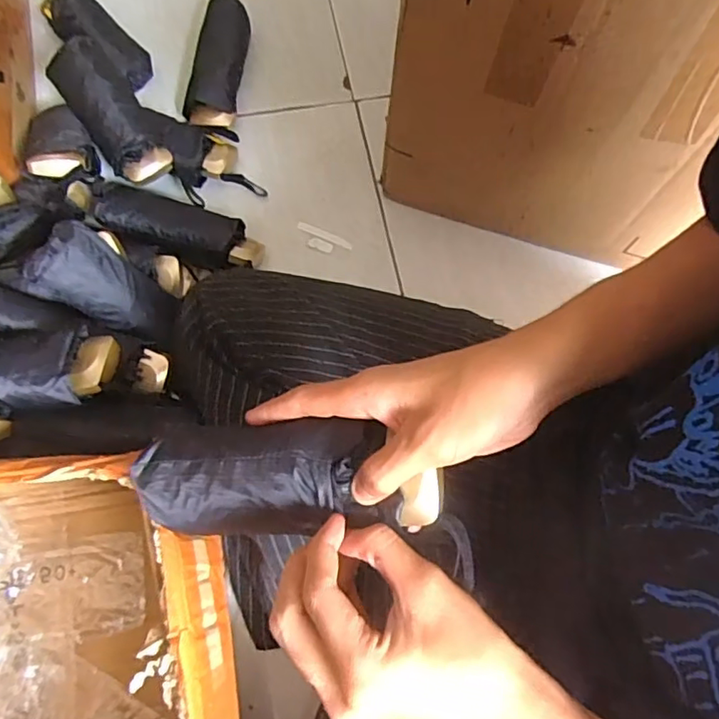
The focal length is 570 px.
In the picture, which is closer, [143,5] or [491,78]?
[491,78]

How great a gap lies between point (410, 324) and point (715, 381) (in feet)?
0.890

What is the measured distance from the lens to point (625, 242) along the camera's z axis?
0.590 metres

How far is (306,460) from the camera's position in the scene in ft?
0.959

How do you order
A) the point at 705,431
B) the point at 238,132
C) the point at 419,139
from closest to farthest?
the point at 705,431 < the point at 419,139 < the point at 238,132

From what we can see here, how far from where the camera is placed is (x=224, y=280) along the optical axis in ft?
1.614

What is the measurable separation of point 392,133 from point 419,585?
0.447m

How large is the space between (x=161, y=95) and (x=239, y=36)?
122 mm

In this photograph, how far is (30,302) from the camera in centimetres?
48.4

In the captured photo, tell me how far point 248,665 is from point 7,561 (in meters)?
0.228

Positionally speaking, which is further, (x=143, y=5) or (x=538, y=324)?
(x=143, y=5)

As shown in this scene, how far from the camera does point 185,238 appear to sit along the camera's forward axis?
1.909 feet

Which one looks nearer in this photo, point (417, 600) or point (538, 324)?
point (417, 600)

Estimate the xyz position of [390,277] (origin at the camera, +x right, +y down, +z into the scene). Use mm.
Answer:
(35, -92, 634)

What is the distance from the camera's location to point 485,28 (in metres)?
0.426

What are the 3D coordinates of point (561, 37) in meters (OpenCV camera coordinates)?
(0.144, -0.230, 0.408)

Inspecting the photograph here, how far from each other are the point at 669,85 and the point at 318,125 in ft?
1.322

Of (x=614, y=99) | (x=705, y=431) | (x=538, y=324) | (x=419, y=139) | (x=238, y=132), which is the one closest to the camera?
(x=705, y=431)

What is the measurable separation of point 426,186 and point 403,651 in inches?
19.36

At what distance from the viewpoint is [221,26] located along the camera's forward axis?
0.691 m

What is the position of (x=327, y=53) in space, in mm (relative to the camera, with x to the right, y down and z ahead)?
(-42, -391, 729)

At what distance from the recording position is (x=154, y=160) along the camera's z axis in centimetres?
59.2

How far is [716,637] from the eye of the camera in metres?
0.258
